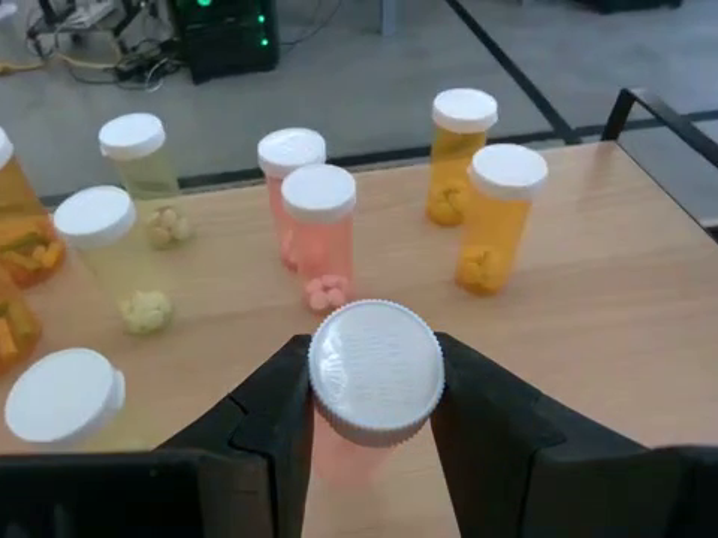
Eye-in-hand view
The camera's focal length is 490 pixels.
The camera sees the point at <364, 404> at a depth of 85 millimeters.
Along the camera's viewing axis, the point at <682, 414> is 180 millimeters out.
Compared with the point at <243, 410>, the point at <195, 316> is farther from the lens by 140 millimeters.
